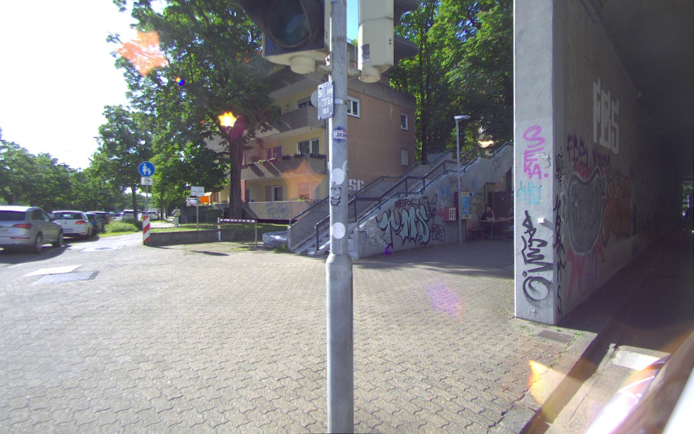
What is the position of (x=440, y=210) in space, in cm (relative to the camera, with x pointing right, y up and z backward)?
(353, 7, -1291)

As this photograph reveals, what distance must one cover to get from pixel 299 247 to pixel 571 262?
852 cm

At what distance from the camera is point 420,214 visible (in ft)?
39.4

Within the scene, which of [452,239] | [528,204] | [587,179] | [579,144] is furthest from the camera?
[452,239]

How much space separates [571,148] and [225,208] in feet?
78.5

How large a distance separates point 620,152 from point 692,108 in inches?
343

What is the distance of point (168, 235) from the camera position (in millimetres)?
14954

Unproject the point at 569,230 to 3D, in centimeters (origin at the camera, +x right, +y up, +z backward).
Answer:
(316, -24, -500)

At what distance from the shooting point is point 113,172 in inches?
1138

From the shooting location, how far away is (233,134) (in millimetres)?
21545

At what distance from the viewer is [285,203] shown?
2321 cm

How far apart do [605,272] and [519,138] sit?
152 inches

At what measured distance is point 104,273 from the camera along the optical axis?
27.2 ft

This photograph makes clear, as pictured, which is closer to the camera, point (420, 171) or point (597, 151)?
point (597, 151)

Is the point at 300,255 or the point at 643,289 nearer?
the point at 643,289

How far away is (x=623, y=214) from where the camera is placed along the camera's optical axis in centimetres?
853

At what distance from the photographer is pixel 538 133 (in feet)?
15.4

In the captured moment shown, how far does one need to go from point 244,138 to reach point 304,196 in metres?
5.49

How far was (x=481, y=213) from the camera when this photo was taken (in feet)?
50.7

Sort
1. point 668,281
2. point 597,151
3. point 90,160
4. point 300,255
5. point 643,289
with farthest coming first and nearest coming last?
point 90,160
point 300,255
point 668,281
point 643,289
point 597,151

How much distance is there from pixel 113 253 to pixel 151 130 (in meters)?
9.15

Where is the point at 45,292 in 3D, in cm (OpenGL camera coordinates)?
(-533, -136, -644)

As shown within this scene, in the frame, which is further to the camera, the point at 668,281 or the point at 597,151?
the point at 668,281
